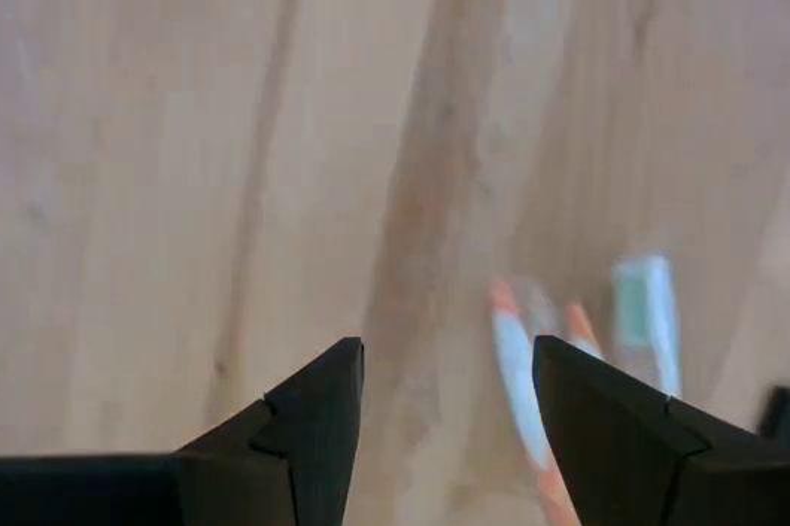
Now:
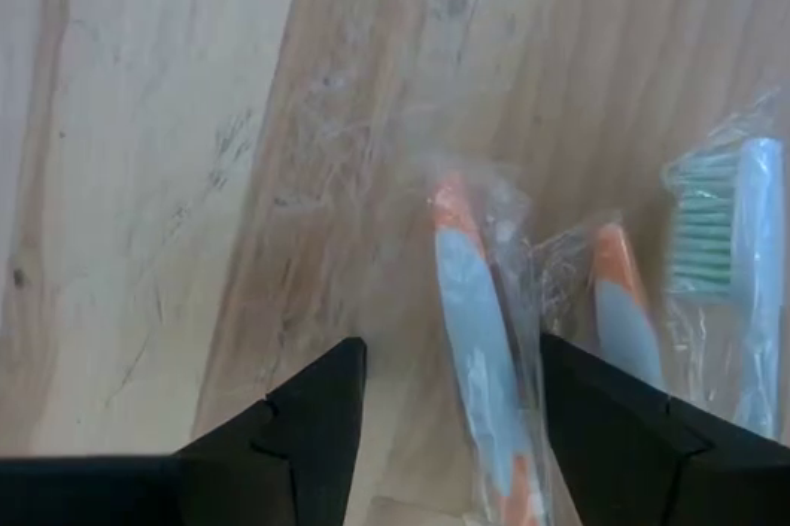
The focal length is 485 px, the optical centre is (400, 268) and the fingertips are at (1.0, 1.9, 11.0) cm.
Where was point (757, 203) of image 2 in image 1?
[658, 310]
